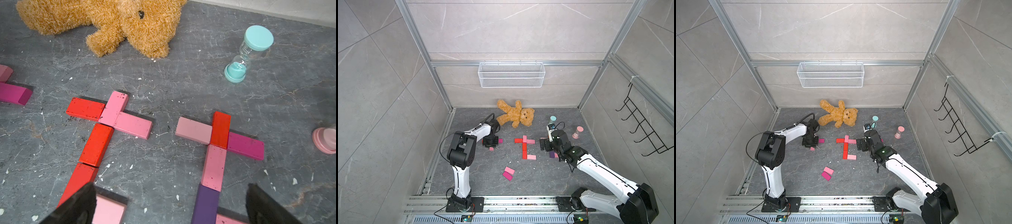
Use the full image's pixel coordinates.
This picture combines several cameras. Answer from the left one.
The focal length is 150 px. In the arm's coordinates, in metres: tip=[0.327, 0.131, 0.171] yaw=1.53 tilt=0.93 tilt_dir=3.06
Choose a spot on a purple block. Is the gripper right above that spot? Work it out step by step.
Purple block: at (205, 211)
Where the gripper would land: (168, 187)
Gap right in the picture ≈ 0.052 m
Gap up in the picture ≈ -0.028 m
Picture right, in the arm's axes = (cos(yaw), sin(yaw)) = (cos(1.53), sin(1.53)) = (0.041, 0.999)
Picture up, in the arm's axes = (-sin(yaw), cos(yaw)) = (-0.999, 0.041)
Move = gap right × picture right + gap up × picture up = 0.052 × (0.041, 0.999) + (-0.028) × (-0.999, 0.041) = (0.030, 0.051) m
Goal = tip + move = (0.327, 0.131) + (0.030, 0.051) = (0.357, 0.182) m
Length of the move = √(0.030² + 0.051²) = 0.059 m
Lined up (within 0.02 m)? 0.059 ≥ 0.02, so no
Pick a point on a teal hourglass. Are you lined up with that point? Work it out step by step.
Teal hourglass: at (245, 54)
Where the gripper would land: (168, 187)
Gap right in the picture ≈ 0.127 m
Gap up in the picture ≈ 0.192 m
Picture right, in the arm's axes = (cos(yaw), sin(yaw)) = (cos(1.53), sin(1.53)) = (0.041, 0.999)
Picture up, in the arm's axes = (-sin(yaw), cos(yaw)) = (-0.999, 0.041)
Move = gap right × picture right + gap up × picture up = 0.127 × (0.041, 0.999) + 0.192 × (-0.999, 0.041) = (-0.187, 0.135) m
Goal = tip + move = (0.327, 0.131) + (-0.187, 0.135) = (0.140, 0.266) m
Length of the move = √((-0.187)² + 0.135²) = 0.231 m
Lined up (within 0.02 m)? 0.231 ≥ 0.02, so no
